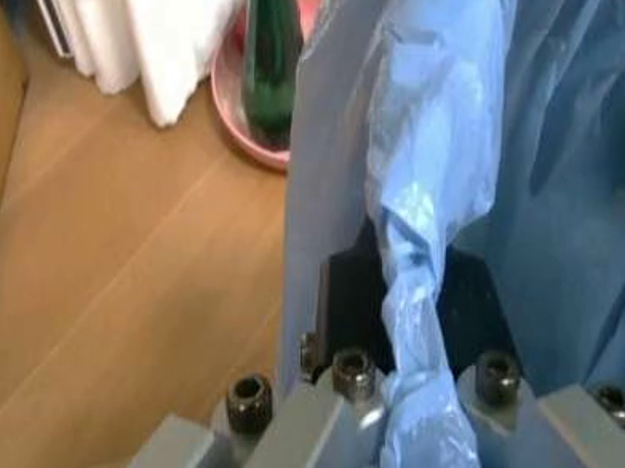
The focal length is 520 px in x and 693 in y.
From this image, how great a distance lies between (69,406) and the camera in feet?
1.54

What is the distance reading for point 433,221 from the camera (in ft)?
0.30

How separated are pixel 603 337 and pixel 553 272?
0.105 ft

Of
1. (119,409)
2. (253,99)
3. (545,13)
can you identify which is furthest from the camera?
(253,99)

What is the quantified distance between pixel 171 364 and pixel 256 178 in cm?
17.8

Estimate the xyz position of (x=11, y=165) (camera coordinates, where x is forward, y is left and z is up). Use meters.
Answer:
(0.581, 0.325, 0.056)

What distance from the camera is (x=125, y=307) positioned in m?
0.51

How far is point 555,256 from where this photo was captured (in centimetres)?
21.6

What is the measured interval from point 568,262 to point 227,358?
1.121ft

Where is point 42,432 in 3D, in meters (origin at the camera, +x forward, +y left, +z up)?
(0.462, 0.234, -0.129)

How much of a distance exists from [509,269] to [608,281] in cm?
4.2

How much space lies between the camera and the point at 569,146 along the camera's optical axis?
0.651 ft

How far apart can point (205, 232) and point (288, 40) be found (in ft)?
0.56

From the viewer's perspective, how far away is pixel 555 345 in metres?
0.22

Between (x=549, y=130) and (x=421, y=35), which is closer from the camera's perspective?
(x=421, y=35)

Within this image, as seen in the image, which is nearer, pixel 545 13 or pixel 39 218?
pixel 545 13

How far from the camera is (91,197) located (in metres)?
0.56

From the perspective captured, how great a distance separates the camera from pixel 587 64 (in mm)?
184

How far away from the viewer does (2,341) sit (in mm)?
497

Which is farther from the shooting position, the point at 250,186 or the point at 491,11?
the point at 250,186

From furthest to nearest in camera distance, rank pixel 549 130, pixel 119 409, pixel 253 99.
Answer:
pixel 253 99
pixel 119 409
pixel 549 130

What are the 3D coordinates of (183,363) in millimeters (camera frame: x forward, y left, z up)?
(487, 120, -90)

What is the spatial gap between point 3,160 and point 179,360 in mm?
258
